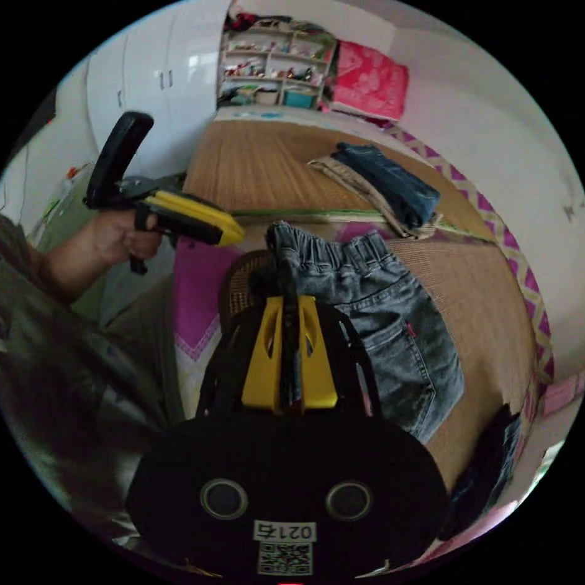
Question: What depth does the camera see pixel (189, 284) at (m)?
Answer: 0.257 m

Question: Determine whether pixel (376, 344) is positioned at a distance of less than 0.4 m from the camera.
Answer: yes

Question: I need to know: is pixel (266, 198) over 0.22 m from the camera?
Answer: yes

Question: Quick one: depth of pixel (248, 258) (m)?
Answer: 0.281 m

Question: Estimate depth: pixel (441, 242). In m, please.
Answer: 0.442 m

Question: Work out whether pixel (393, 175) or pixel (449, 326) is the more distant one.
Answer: pixel (393, 175)

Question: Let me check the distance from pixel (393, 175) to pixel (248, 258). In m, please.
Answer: 0.475 m

